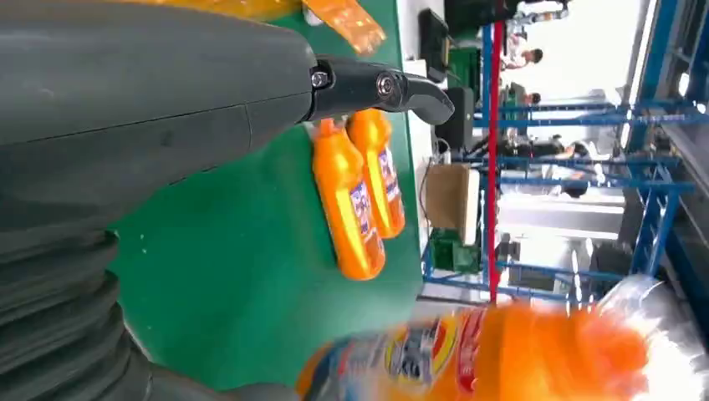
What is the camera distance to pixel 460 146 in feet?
4.079

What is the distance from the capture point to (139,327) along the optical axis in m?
0.308

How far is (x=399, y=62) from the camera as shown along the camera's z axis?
2.760ft

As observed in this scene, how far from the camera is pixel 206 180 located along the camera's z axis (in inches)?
14.43

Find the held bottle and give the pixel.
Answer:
(517,351)

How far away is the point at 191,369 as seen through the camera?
362 millimetres
